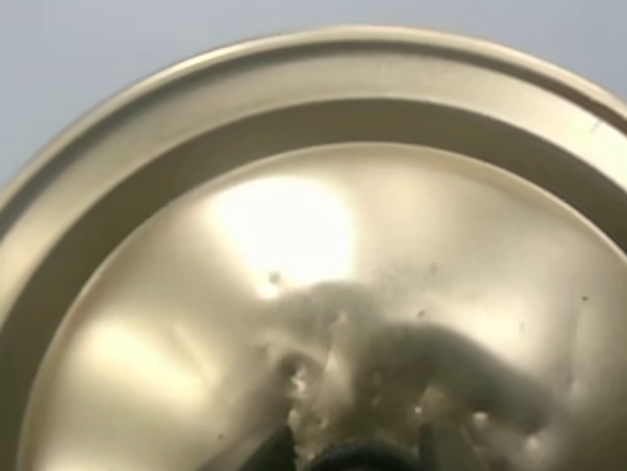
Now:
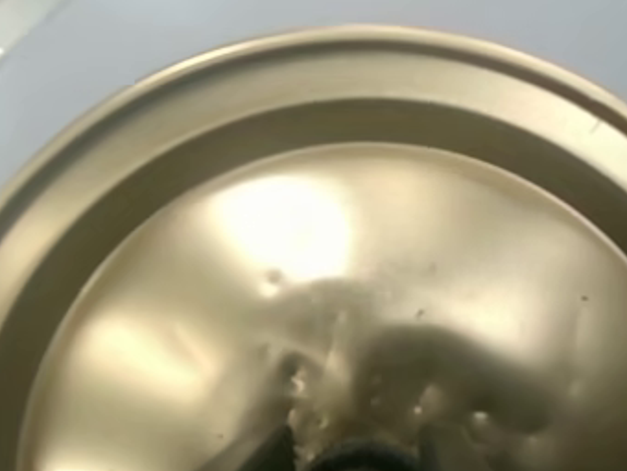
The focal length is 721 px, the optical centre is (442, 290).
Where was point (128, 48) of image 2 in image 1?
[69, 11]
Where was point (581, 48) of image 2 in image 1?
[558, 12]
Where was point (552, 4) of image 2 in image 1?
out of view
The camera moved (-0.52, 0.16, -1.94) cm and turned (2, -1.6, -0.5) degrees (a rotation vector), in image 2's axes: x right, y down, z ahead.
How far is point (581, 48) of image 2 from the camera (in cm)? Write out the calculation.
In image 1: (558, 12)
Lens distortion: small
Without the rotation = (558, 12) rotated by (-2, 1.6, 0.5) degrees = (579, 40)
Shift in y = 40 - 48 = -8 px, too small to triangulate
Depth ~ 41.7 cm
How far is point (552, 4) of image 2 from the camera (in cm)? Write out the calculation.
In image 1: out of view, so can't triangulate
Depth ~ 41.1 cm
